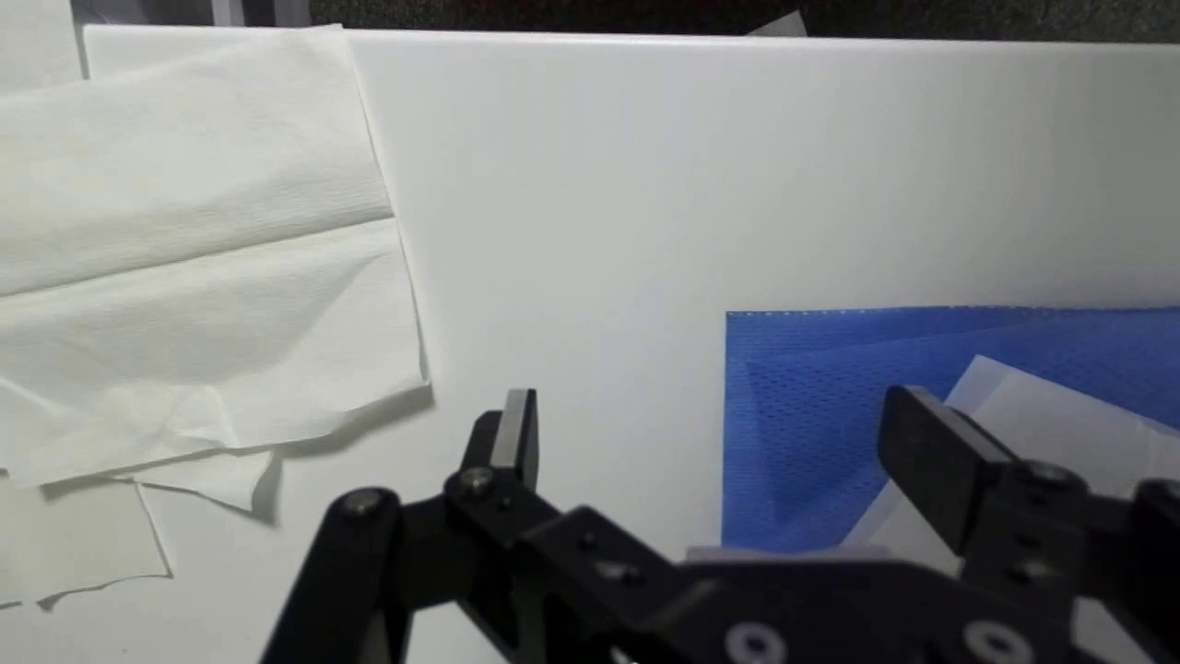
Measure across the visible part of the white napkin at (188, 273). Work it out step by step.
Physical size ≈ 15.7 cm
Endpoints: (153, 67), (218, 448)
Size in the image = √((218 − 153)² + (448 − 67)²) = 387 px
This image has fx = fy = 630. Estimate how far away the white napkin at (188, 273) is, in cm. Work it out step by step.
Distance = focal length × physical size ÷ size in the image = 630 × 15.7 ÷ 387 = 25.6 cm
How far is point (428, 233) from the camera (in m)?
0.248
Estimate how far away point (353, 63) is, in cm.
23.3
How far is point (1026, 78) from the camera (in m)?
0.217
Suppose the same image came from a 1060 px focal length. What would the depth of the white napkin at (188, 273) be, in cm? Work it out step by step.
Distance = focal length × physical size ÷ size in the image = 1060 × 15.7 ÷ 387 = 43.0 cm
